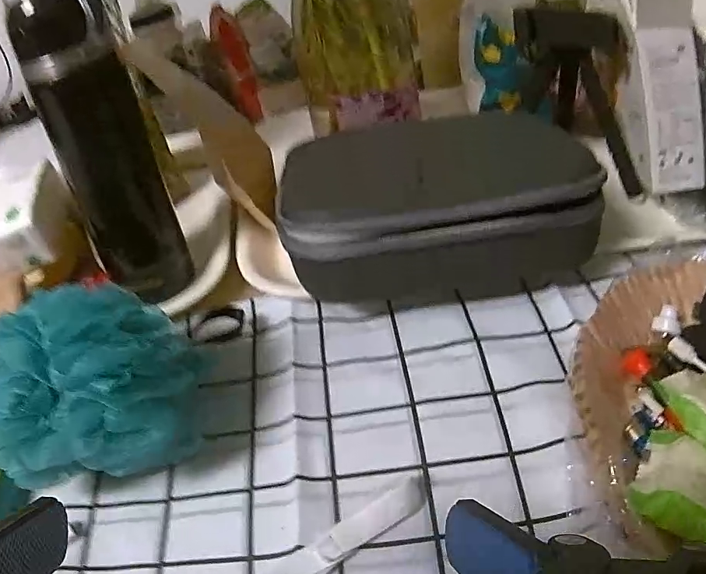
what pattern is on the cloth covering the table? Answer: black grid lines on white
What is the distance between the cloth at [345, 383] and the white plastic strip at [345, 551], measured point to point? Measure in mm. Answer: 107 mm
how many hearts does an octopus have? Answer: an octopus has three hearts.
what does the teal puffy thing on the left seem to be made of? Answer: soft mesh netting
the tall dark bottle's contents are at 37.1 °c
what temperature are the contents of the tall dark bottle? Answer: 37.1 °c
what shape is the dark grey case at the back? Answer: a rounded rectangle
